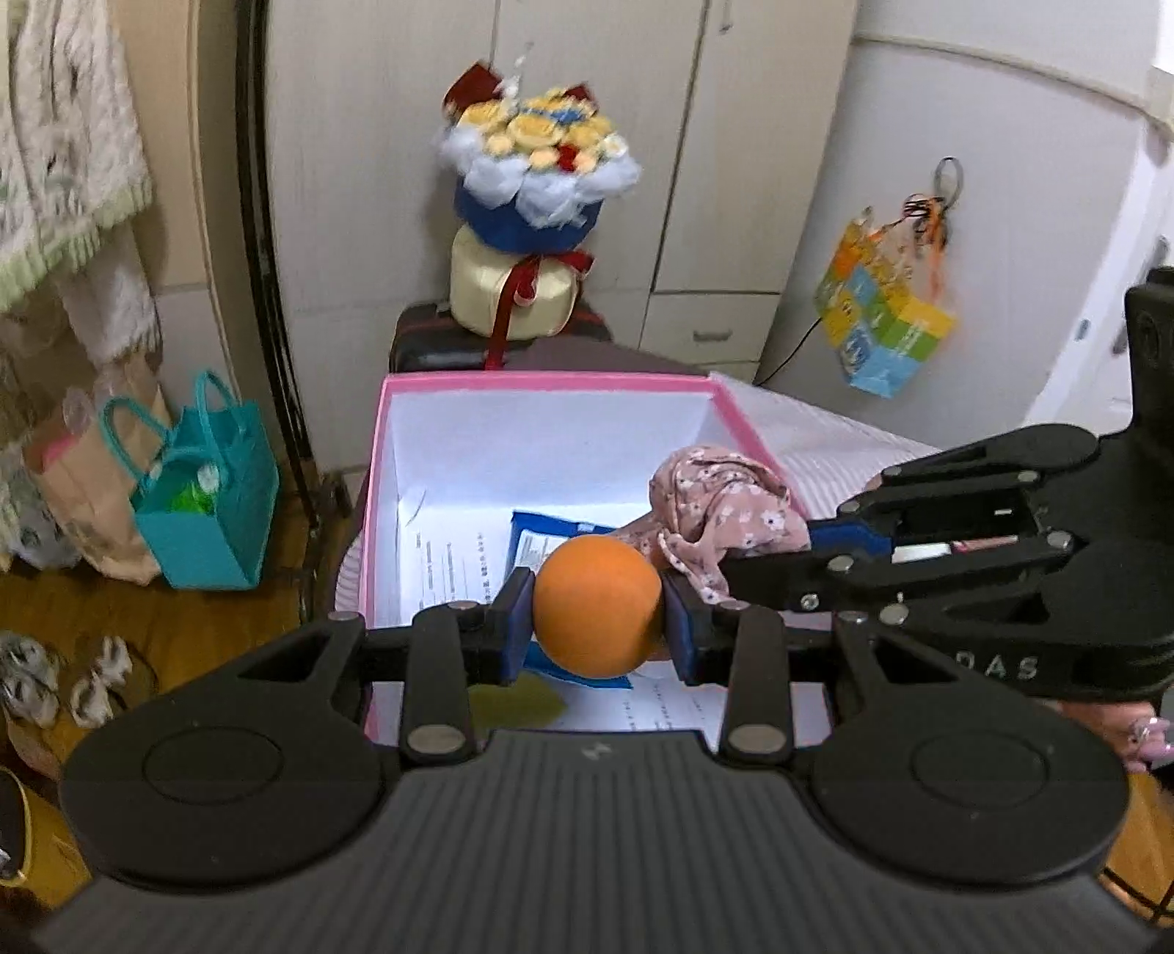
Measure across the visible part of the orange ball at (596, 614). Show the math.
Actual size ≈ 3.7 cm
Edge pixels: (596, 536), (596, 678)
Size in pixels = 678 - 536 = 142 px
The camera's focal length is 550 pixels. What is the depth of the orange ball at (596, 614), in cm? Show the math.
Depth = focal length · actual size / size in pixels = 550 · 3.7 / 142 = 14.3 cm
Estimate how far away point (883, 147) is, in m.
0.819
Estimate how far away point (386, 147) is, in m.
0.702
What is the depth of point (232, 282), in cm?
89.0
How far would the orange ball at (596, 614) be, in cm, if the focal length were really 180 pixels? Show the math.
Depth = focal length · actual size / size in pixels = 180 · 3.7 / 142 = 4.7 cm
